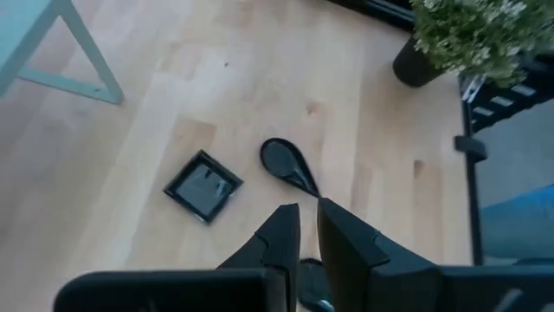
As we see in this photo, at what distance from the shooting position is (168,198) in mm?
308

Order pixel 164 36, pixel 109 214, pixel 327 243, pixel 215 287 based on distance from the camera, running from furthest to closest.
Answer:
pixel 164 36, pixel 109 214, pixel 327 243, pixel 215 287

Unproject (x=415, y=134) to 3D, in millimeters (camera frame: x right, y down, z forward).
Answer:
(208, -37, 424)

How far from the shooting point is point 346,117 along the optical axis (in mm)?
403

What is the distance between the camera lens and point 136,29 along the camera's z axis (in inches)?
14.45

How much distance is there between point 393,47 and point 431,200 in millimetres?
265

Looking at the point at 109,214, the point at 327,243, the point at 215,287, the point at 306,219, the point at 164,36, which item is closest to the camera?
the point at 215,287

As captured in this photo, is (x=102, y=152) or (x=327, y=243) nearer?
(x=327, y=243)

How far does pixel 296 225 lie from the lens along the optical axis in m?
0.082

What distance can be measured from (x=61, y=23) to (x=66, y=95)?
0.102 metres

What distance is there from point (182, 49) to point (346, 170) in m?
0.273

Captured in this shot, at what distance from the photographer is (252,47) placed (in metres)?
0.404

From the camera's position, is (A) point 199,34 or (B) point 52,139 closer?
(B) point 52,139

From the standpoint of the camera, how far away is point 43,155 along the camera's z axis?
0.952ft

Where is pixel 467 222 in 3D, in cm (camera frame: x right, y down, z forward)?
(26.8, 9.0, 39.4)

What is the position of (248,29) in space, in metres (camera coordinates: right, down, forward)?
(-0.045, -0.192, 0.414)

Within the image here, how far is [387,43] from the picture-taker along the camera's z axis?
0.477m

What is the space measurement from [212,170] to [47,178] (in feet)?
0.544

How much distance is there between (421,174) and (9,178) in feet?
1.607

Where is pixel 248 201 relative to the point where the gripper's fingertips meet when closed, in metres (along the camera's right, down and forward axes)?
(-0.046, 0.030, 0.219)

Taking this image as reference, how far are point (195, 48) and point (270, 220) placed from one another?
1.170 feet

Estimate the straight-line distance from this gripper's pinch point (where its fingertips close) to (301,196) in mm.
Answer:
239

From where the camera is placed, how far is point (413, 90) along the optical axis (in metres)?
0.454

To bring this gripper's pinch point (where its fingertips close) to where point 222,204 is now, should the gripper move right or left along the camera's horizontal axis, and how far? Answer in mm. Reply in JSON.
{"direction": "left", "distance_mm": 74}

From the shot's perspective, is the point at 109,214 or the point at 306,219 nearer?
the point at 109,214

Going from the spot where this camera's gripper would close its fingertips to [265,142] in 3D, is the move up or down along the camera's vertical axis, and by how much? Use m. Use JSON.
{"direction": "up", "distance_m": 0.040}

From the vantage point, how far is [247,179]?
1.104 feet
